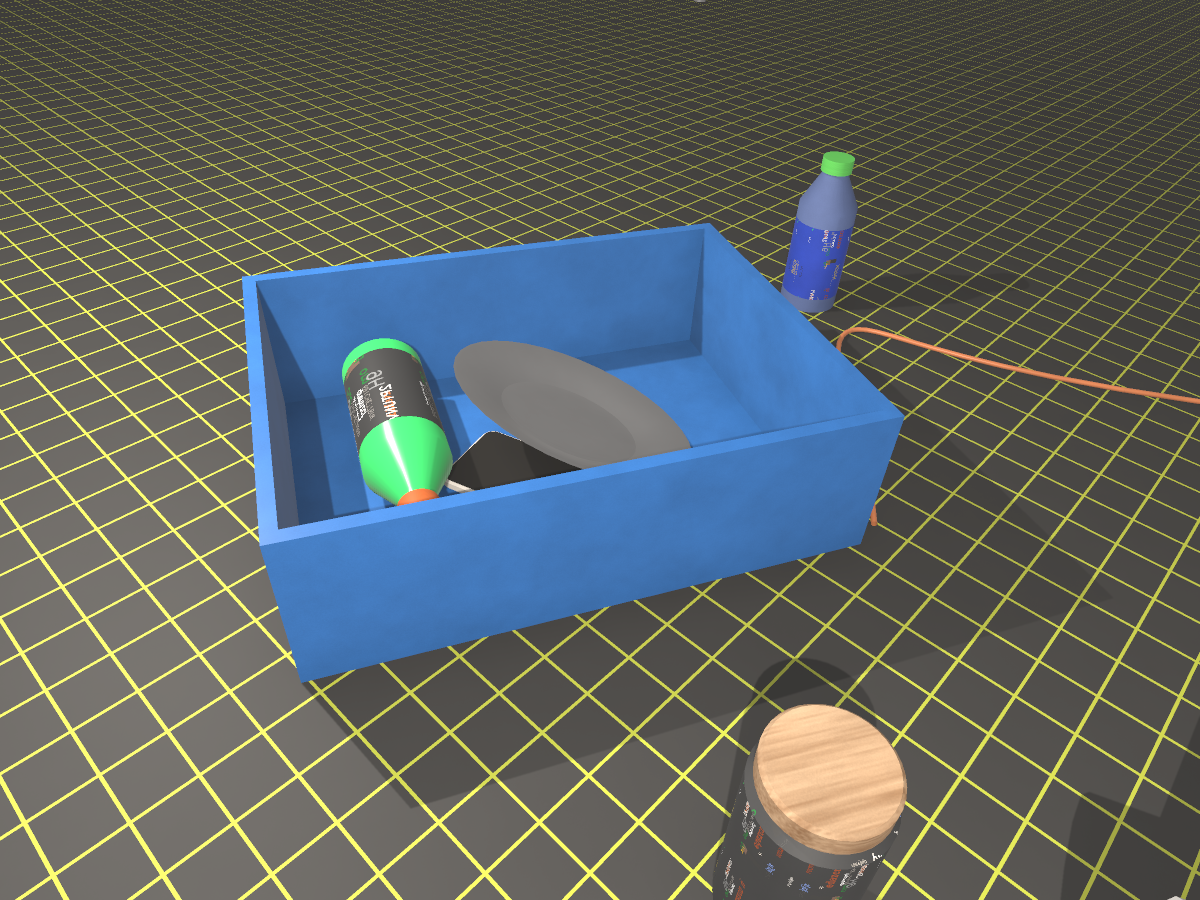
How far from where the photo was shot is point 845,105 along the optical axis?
4.704 feet

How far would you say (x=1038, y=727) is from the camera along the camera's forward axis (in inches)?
20.30

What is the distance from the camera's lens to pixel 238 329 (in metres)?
0.816

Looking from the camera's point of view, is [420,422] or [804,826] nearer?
[804,826]

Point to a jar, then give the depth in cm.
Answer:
[812,809], 33.2 cm

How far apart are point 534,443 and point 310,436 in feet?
0.709

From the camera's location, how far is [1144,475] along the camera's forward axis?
0.707 m

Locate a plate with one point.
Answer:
[564,405]

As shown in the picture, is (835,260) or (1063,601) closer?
(1063,601)

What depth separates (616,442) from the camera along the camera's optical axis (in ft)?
2.226

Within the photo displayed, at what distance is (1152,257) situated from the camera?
1031 mm

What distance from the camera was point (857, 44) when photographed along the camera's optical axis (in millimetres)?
1748

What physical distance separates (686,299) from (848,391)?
250mm

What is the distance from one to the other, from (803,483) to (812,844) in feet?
0.888

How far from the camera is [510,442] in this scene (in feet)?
2.248

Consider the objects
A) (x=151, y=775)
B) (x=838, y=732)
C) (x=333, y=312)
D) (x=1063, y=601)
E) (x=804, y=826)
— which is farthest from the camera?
(x=333, y=312)

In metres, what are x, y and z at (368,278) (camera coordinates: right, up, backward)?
(-0.186, 0.138, -0.680)

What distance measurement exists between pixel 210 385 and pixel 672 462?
0.458 meters

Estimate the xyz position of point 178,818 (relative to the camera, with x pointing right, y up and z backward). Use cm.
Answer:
(-22.4, -19.6, -44.9)
